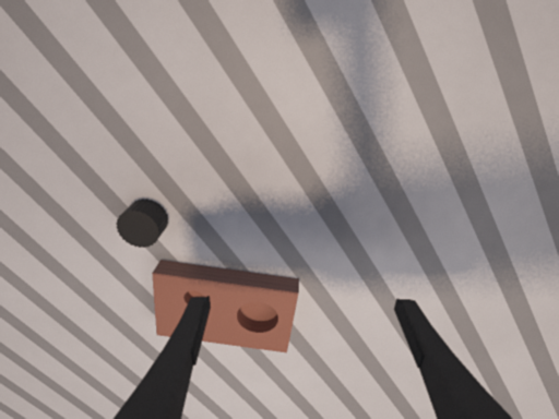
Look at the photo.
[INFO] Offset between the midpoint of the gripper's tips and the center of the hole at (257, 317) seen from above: 0.040m
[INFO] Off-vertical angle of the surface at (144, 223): 89°
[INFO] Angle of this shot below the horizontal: 62°
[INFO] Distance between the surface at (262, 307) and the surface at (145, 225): 0.073m
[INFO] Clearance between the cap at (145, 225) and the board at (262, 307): 0.015m
